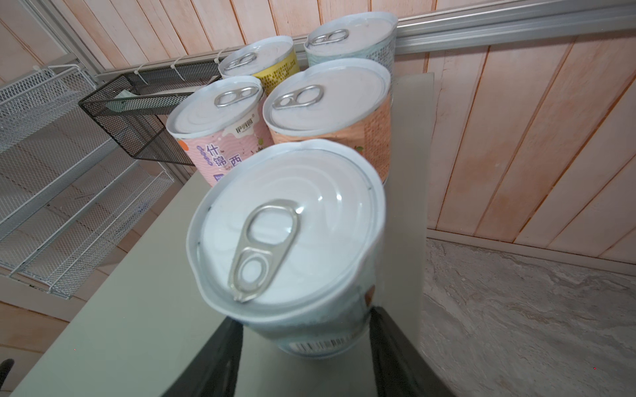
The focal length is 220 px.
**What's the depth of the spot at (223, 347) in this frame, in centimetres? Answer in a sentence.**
Relative to the camera, the spot at (223, 347) sits at a depth of 7 cm.

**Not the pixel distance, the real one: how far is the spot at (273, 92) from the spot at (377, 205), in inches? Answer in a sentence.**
The spot at (377, 205) lies at a distance from the spot at (273, 92) of about 4 in.

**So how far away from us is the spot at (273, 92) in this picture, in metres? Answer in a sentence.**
In camera coordinates, the spot at (273, 92) has a depth of 0.15 m.

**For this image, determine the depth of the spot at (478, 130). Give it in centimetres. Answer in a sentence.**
Along the camera's viewing axis, the spot at (478, 130) is 34 cm out.

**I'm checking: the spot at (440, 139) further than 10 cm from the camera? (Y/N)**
Y

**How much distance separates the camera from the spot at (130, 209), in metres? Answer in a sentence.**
Seen from the camera, the spot at (130, 209) lies at a depth of 0.58 m.

